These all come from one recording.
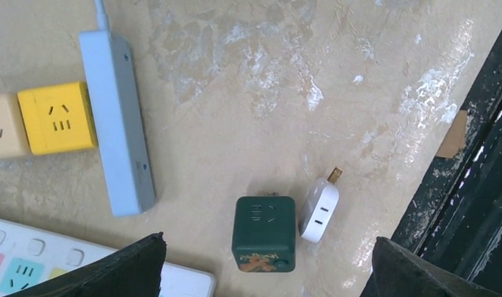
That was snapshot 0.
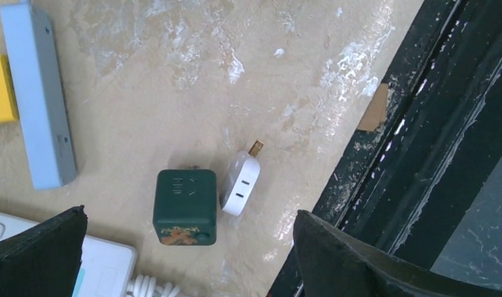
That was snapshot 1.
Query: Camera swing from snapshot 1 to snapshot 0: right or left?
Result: left
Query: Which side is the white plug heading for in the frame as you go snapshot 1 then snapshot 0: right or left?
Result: right
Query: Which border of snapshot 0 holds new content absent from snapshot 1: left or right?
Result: left
